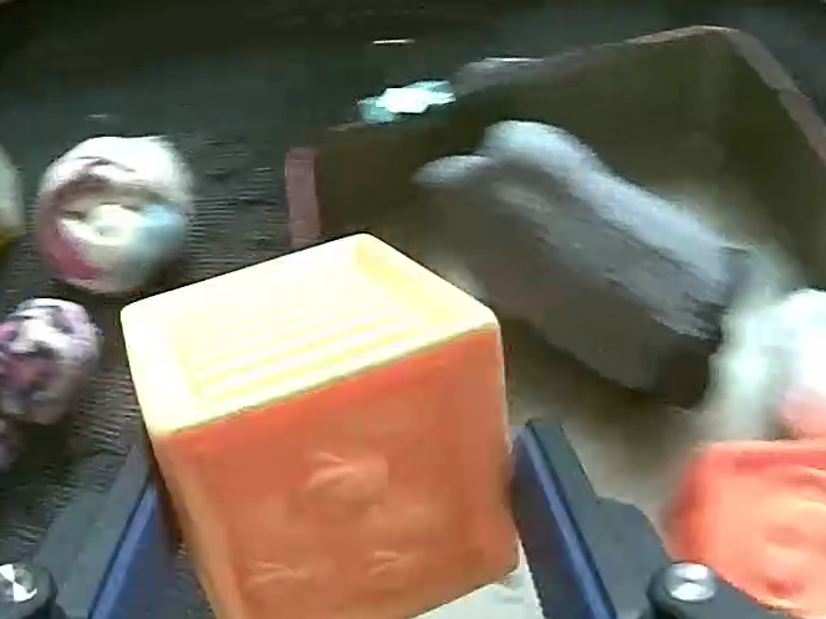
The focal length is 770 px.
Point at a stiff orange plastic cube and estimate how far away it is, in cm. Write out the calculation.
Location: (319, 398)
Opposite edges: (172, 497), (503, 392)
Apparent size = √((503 − 172)² + (497 − 392)²) = 347 px
Real size ≈ 5.1 cm
Distance from the camera = focal length × real size ÷ apparent size = 770 × 5.1 ÷ 347 = 11.3 cm
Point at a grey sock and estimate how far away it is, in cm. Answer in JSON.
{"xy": [575, 251], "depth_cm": 22.7}
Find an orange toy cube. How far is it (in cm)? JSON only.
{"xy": [796, 521], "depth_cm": 16.1}
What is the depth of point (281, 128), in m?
0.354
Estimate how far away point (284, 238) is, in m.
0.318
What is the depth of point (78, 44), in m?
0.435
